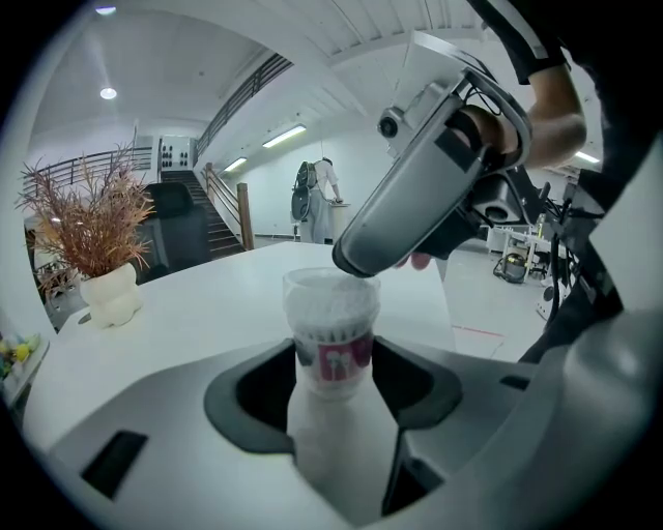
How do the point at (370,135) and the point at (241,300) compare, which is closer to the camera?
the point at (241,300)

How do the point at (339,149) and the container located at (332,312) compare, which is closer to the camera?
the container located at (332,312)

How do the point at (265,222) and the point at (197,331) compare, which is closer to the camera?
the point at (197,331)

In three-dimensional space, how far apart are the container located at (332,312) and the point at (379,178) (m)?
about 2.79 m

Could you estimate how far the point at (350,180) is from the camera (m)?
about 2.58 m

